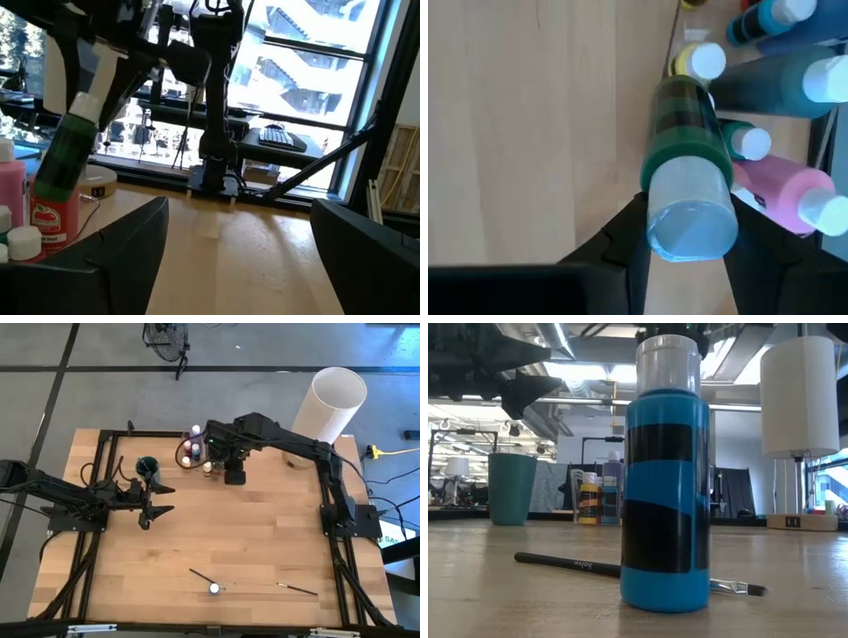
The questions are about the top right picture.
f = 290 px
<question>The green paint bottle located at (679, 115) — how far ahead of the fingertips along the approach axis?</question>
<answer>Estimated 17mm.</answer>
